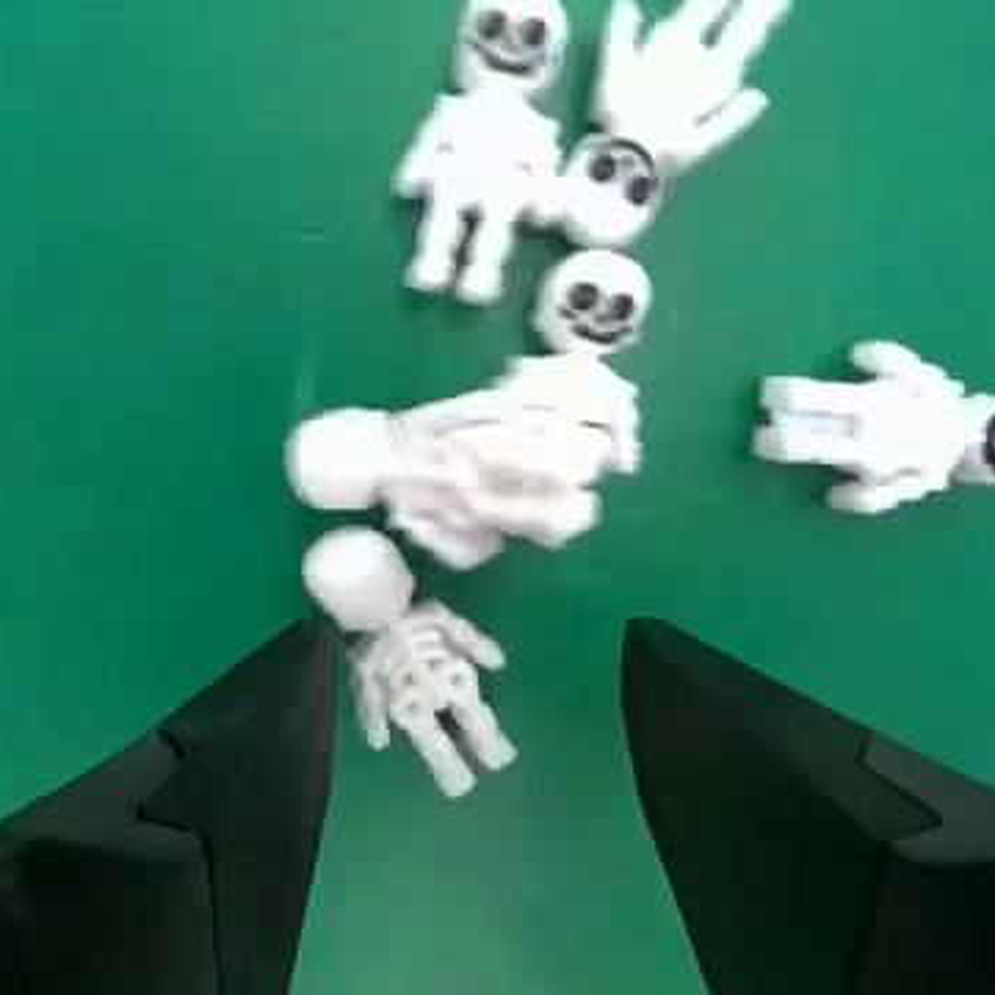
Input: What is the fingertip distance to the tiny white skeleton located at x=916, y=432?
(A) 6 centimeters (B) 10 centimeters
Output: A
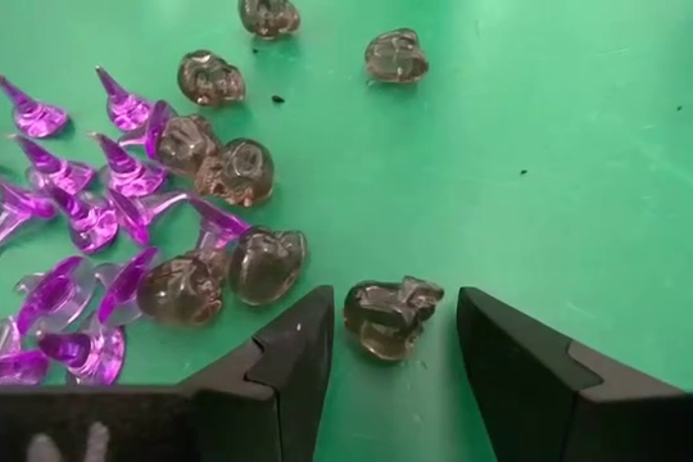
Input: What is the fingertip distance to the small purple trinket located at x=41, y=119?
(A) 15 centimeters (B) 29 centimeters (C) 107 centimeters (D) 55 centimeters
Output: A
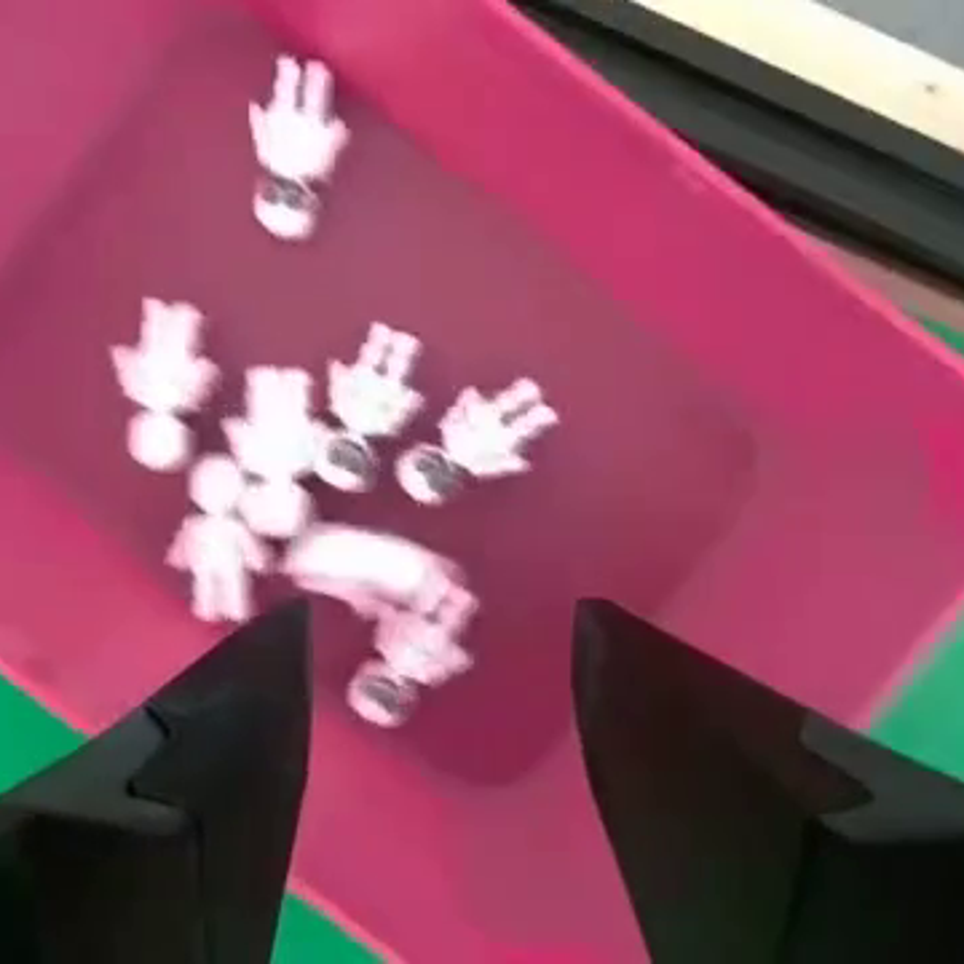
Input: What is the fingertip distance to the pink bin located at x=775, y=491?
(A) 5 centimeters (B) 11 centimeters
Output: B
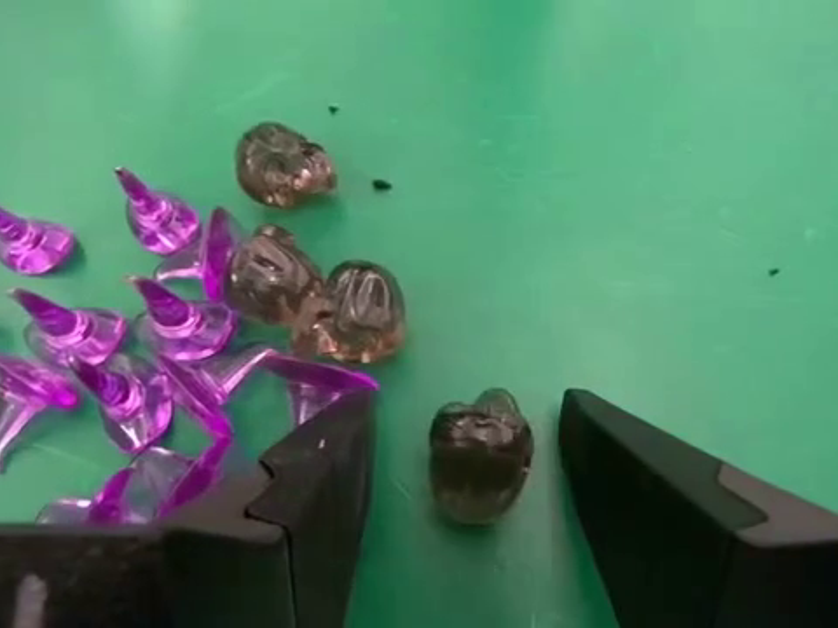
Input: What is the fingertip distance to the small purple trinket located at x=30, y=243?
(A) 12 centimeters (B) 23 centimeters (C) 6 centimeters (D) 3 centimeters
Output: A
